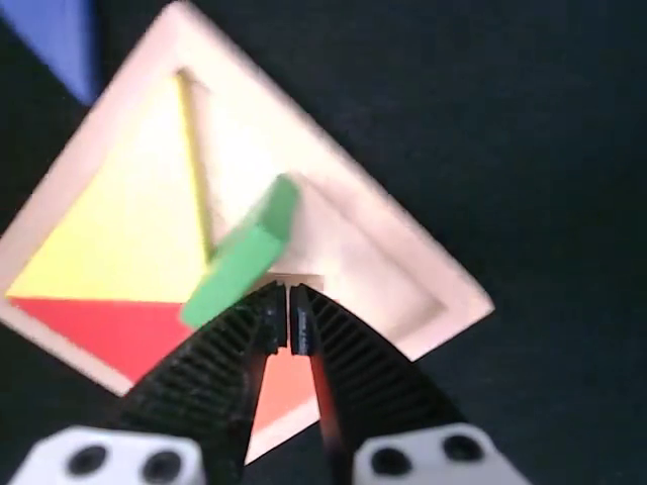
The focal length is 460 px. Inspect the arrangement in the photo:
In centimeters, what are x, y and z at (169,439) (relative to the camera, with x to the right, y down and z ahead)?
(-2.5, 3.5, 7.9)

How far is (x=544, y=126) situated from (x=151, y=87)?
0.107 metres

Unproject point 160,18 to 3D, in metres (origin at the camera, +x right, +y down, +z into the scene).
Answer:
(-0.038, -0.053, 0.112)

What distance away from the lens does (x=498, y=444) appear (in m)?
0.189

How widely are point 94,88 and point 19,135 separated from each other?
0.032 m

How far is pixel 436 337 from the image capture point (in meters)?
0.154

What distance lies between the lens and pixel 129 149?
12.9cm

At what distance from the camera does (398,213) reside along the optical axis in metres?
0.135

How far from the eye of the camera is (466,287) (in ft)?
0.469

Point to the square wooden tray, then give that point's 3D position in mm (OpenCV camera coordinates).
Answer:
[445,293], at (40, 18, 145)

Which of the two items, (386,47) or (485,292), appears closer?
(386,47)

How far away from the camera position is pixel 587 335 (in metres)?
0.161

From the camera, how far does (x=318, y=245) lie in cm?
14.5

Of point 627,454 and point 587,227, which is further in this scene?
point 627,454

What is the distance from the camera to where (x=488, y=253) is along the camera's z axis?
147 millimetres

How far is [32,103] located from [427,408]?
13.1 cm

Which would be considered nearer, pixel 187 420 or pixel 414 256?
pixel 187 420
